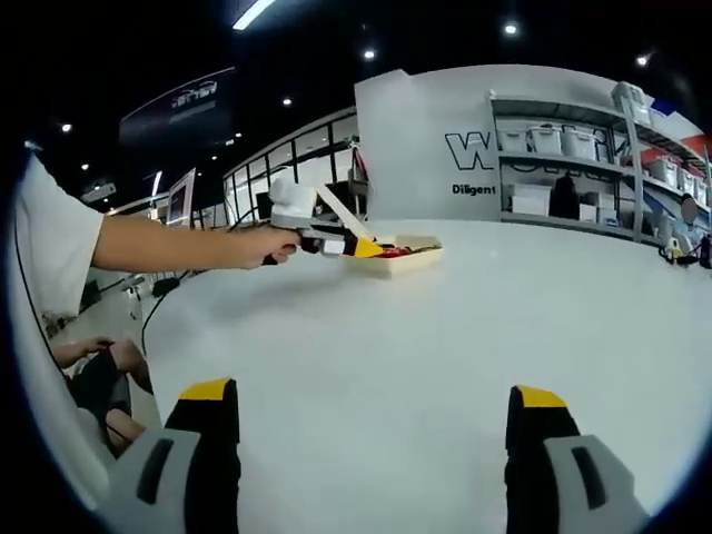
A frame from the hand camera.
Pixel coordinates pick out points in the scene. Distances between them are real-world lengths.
pixel (293, 334) distance from pixel (333, 448): 15.9 cm
pixel (335, 166) distance from pixel (461, 106): 226.5 cm
pixel (404, 385) distance from pixel (383, 386): 1.7 cm
depth of pixel (404, 385): 17.0 cm
pixel (293, 334) distance from lens: 25.8 cm
estimated depth of pixel (399, 118): 238.8 cm
